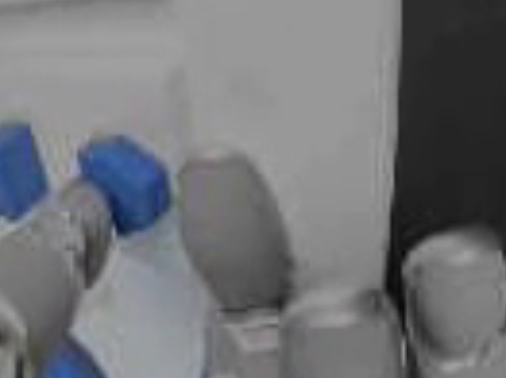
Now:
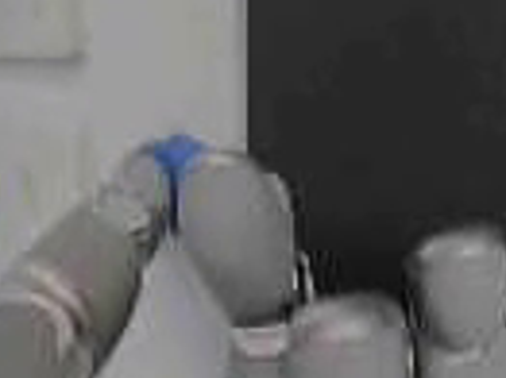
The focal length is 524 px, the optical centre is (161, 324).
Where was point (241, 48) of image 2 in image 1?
out of view
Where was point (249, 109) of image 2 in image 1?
[402, 39]
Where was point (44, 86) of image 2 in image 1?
[120, 27]
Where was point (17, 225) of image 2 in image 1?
hidden
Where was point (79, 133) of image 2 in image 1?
[172, 80]
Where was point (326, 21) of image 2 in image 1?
out of view
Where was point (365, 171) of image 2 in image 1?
out of view
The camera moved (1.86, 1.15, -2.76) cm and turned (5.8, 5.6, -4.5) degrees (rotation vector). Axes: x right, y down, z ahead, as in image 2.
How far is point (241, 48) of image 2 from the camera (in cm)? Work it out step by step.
Same point in image 1: out of view, so can't triangulate
Depth by eye ≈ 11.9 cm
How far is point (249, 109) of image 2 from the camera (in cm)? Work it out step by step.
Same point in image 1: (402, 39)
Lens distortion: too large to triangulate
Depth by eye ≈ 12.5 cm
